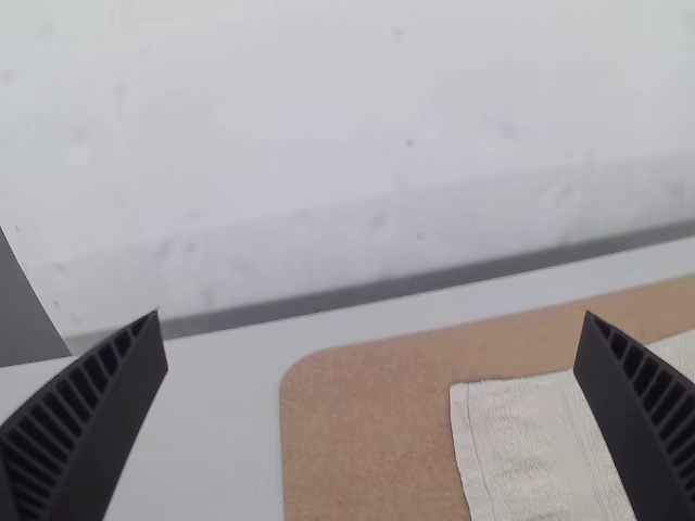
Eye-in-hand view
(1) Which is closer to the camera if you compare the spot at pixel <158, 302> and the spot at pixel <5, 193>?
Solution: The spot at pixel <5, 193>
(2) Which is closer to the camera if you compare the spot at pixel <672, 85> and the spot at pixel <159, 294>?
Solution: The spot at pixel <672, 85>
(3) Which is closer to the camera if you compare the spot at pixel <255, 420> and the spot at pixel <670, 469>?
Solution: The spot at pixel <670, 469>
(4) The spot at pixel <563, 397>: less than 10 in from camera?
Solution: No
